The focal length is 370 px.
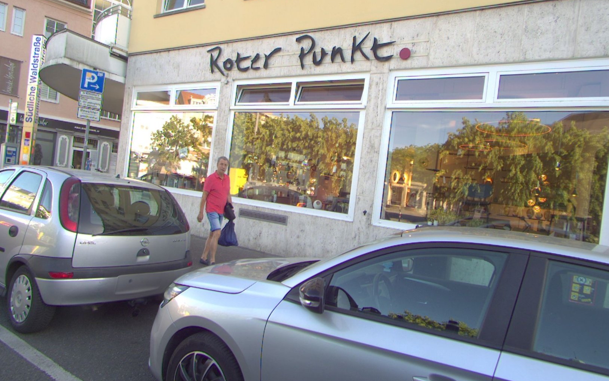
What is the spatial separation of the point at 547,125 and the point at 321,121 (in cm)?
896

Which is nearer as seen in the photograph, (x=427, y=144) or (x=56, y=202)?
(x=56, y=202)

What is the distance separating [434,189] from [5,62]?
25431mm

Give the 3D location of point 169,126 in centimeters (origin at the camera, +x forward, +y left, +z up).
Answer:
(1123, 410, 187)

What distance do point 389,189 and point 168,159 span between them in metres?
6.26

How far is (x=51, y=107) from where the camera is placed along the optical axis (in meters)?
23.7

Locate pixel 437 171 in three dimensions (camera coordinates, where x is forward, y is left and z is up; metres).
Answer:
(11.34, -4.09, 0.56)

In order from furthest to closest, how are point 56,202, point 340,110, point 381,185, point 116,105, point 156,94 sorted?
point 116,105, point 156,94, point 340,110, point 381,185, point 56,202

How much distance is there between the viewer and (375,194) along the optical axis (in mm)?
6385

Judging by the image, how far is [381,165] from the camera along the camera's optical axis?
6.43 metres

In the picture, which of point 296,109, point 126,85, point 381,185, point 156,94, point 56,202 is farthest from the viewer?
point 156,94

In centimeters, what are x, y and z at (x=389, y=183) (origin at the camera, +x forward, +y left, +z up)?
(678, -157, 12)

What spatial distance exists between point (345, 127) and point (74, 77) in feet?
26.0

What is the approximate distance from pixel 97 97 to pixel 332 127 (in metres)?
6.65

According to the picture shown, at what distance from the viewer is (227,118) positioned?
27.1ft

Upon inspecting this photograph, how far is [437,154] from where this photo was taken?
36.5 feet

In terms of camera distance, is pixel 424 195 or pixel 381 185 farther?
pixel 424 195

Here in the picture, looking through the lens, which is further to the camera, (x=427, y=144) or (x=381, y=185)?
(x=427, y=144)

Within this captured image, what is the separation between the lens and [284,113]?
24.9ft

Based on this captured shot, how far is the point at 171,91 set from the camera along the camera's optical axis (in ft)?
30.6

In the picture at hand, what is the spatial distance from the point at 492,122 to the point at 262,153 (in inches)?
577

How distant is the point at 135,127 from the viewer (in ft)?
33.7

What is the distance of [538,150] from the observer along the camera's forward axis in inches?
485
